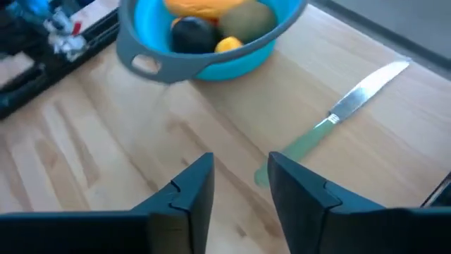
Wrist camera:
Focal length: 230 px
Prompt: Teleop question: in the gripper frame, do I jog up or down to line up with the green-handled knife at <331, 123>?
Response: down

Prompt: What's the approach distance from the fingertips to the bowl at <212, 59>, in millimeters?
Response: 106 mm

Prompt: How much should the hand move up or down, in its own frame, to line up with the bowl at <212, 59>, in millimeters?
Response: up 40 mm

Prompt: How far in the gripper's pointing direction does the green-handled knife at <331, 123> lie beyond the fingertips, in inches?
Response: 5.0 in

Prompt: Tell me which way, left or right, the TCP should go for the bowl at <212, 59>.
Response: left

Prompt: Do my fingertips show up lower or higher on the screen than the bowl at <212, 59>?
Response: lower

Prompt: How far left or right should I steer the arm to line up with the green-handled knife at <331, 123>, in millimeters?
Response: right 100 mm

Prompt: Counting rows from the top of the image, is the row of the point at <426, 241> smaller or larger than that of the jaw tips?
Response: larger

